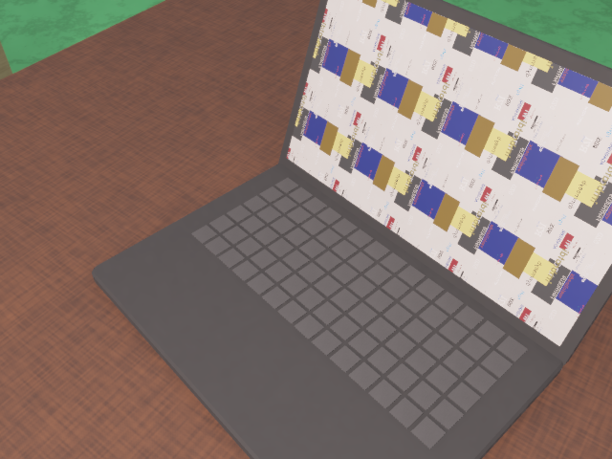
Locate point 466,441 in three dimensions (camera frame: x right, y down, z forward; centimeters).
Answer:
(10.3, 13.6, 39.1)

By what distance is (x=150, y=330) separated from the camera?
1.486 ft

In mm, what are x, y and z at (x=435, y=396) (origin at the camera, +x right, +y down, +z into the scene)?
(88, 113, 413)

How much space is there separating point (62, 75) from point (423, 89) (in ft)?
1.56

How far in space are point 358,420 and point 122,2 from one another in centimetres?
261.5

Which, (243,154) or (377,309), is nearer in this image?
(377,309)

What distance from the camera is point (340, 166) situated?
1.771ft

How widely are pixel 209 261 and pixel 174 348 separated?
8.7 centimetres

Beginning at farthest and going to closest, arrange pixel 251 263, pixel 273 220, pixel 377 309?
pixel 273 220 > pixel 251 263 > pixel 377 309

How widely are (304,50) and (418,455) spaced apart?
0.55m

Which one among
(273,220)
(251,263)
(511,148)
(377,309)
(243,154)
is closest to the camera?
(511,148)

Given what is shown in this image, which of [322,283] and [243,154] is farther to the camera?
[243,154]

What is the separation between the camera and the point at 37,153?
62.5 cm

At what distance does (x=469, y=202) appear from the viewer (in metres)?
0.46

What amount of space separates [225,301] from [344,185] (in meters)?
0.15

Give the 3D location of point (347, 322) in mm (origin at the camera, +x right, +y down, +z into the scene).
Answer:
(31, 70, 456)

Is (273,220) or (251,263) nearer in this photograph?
(251,263)

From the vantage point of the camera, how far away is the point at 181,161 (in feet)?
2.02

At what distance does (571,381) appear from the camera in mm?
435

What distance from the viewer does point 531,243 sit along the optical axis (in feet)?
1.41

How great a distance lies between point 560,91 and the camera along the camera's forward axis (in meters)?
0.40

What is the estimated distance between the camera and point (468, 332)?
1.476 ft

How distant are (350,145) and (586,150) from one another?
198mm
